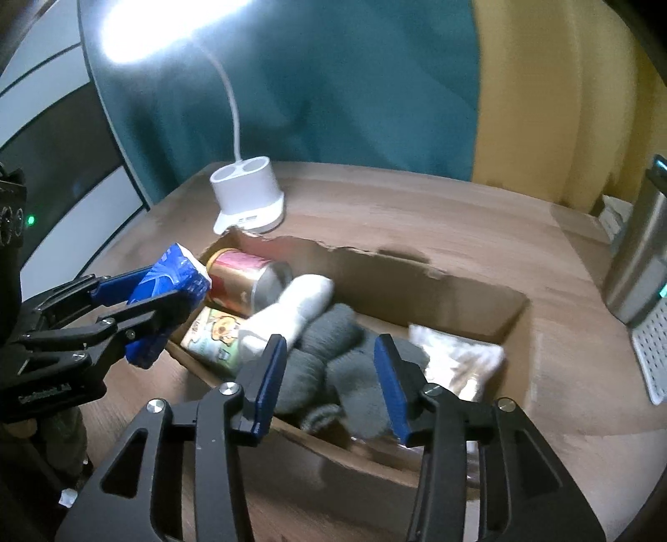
**Question:** Tell me the distance from the viewpoint to pixel (x=490, y=350). Tell me briefly.
**Answer:** Maybe 13.3 centimeters.

**Question:** Find the distance between pixel (x=330, y=81) and pixel (x=490, y=350). Tell me briefly.
**Answer:** Approximately 40.0 centimeters.

**Question:** Depth of pixel (x=457, y=203) from the viewer? Tell me briefly.
**Answer:** Close to 31.7 centimeters.

**Question:** Estimate how far pixel (x=457, y=203) lies from pixel (x=394, y=355) in the physical scene. Tell me briefly.
**Answer:** Straight line: 29.6 centimeters.

**Question:** In this picture, how far from the camera is pixel (x=148, y=148)? Tell me briefly.
**Answer:** 43.6 centimeters, roughly.

**Question:** Tell me the distance between the camera and pixel (x=542, y=269). Answer in a sentence.
**Answer:** Its depth is about 21.4 centimeters.

**Question:** What's the distance to pixel (x=366, y=274) from the camera position? Tell me briefly.
**Answer:** About 18.5 centimeters from the camera.

**Question:** Find the real distance, not the image one, between pixel (x=366, y=274) and pixel (x=542, y=269). Answer in a sentence.
**Answer:** It comes to 21.2 centimeters.

